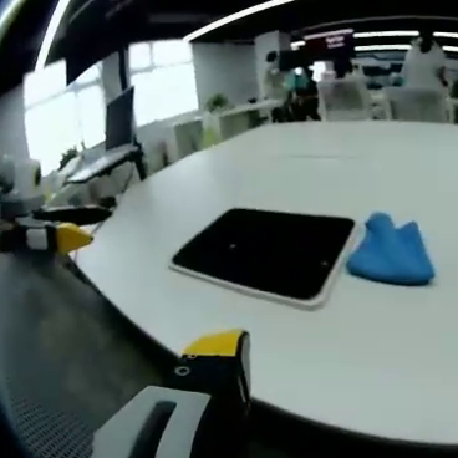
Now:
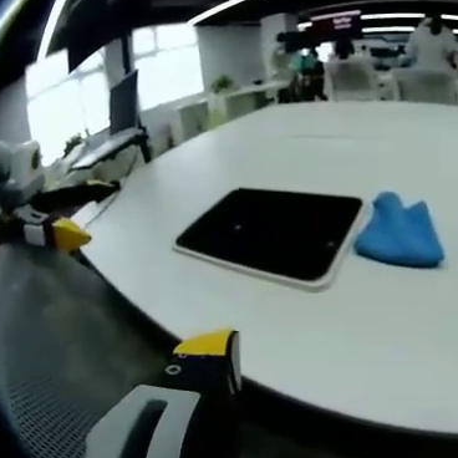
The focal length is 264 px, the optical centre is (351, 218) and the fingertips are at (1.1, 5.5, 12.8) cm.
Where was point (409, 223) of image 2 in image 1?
[401, 243]
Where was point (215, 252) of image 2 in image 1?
[211, 270]
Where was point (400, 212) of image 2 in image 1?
[391, 232]
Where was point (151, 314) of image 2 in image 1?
[148, 330]
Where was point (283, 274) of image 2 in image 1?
[278, 293]
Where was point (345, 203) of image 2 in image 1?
[338, 223]
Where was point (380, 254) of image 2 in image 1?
[372, 273]
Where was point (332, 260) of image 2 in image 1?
[326, 279]
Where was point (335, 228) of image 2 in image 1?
[328, 248]
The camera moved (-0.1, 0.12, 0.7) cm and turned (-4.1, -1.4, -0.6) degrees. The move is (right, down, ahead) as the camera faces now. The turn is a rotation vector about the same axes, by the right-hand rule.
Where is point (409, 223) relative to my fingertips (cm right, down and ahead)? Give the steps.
Match in image 1: (401, 243)
Lens distortion: small
Without the rotation = (401, 243) rotated by (4.1, 1.4, 0.6) degrees = (407, 225)
Disparity in x = 407 - 409 = -2 px, too small to triangulate
Depth by eye ≈ 28.2 cm
Right of the camera = (x - centre x) * depth / focal length = (409 - 351) * 28.2 / 264 = 6.2 cm
Down from the camera = (y - centre y) * depth / focal length = (223 - 218) * 28.2 / 264 = 0.5 cm
From the fingertips = (right, down, depth) - fingertips = (6.2, 0.5, 28.2) - (1.1, 5.5, 12.8) = (5.1, -5.0, 15.4) cm
Is that point where the fingertips would close? no
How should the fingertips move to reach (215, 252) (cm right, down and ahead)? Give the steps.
Match in image 1: (211, 270)
Lens distortion: too large to triangulate
Depth by eye ≈ 27.8 cm
Right of the camera ≈ -15.9 cm
Down from the camera ≈ 3.9 cm
From the fingertips = (right, down, depth) - fingertips = (-15.9, 3.9, 27.8) - (1.1, 5.5, 12.8) = (-17.0, -1.6, 15.0) cm
Is that point where the fingertips would close? no
